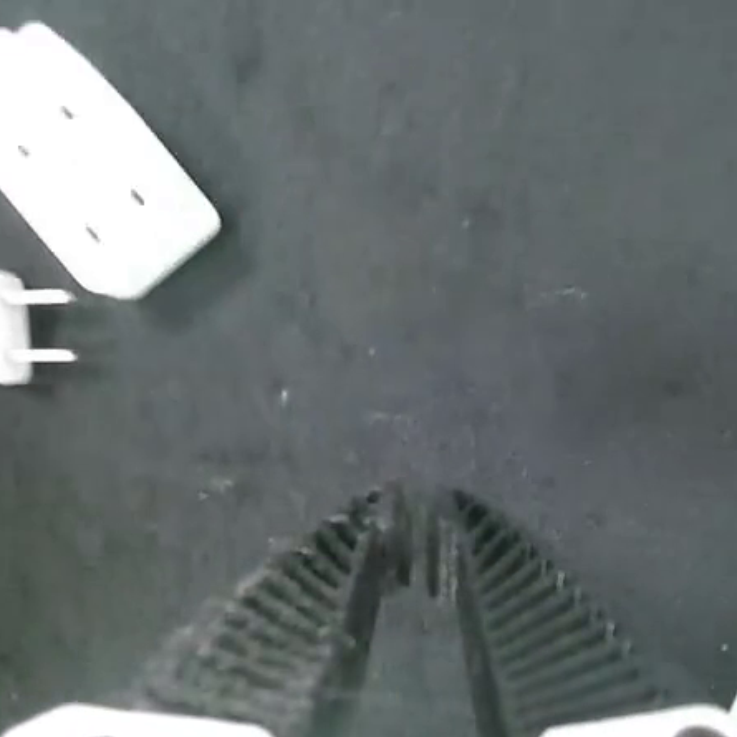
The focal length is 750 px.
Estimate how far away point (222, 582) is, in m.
0.180
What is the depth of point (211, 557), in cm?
17.9
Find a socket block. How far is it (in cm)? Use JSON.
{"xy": [85, 156], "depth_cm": 15.6}
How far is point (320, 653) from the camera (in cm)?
8.9
